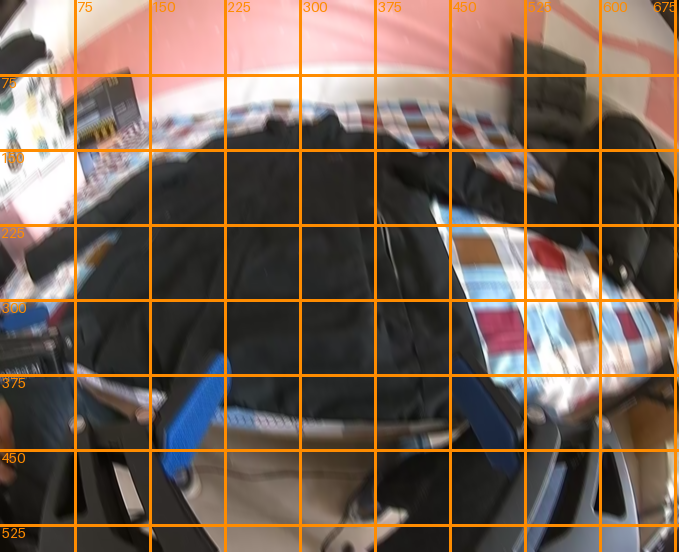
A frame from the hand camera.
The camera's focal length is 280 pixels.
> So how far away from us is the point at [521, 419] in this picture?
about 6.3 cm
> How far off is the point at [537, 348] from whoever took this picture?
about 26.0 cm
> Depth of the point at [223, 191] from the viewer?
about 43.2 cm
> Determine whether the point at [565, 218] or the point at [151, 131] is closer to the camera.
the point at [565, 218]
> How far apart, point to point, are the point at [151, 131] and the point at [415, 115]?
about 96.5 cm
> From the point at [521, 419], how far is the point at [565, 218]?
about 55.4 cm
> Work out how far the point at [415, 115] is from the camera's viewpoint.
about 82.0 cm
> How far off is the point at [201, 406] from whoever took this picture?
about 8.1 cm
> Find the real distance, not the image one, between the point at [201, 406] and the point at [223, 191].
about 42.7 cm
